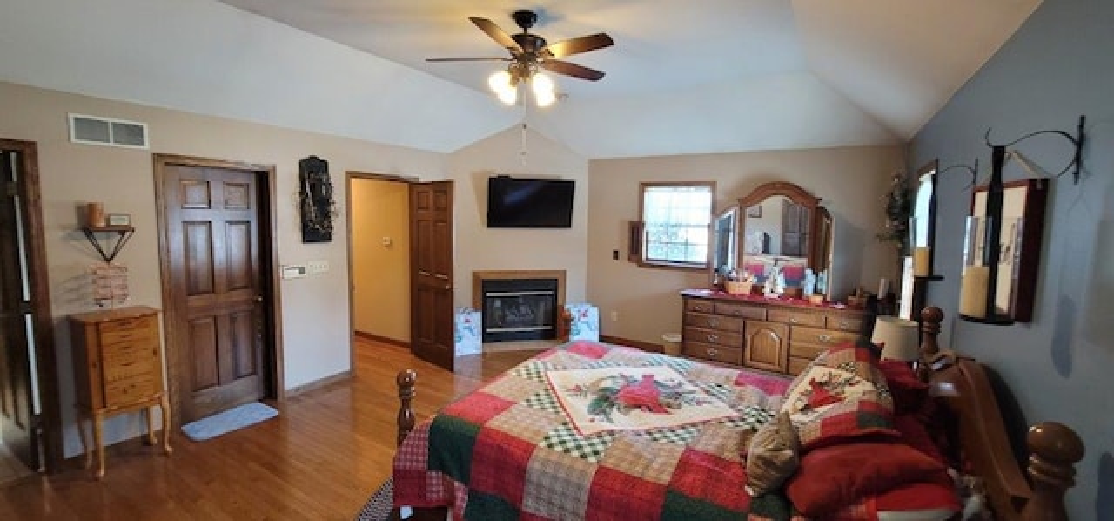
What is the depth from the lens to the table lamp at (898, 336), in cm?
238.5
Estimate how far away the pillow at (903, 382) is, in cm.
186.7
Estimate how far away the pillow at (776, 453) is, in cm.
148.9
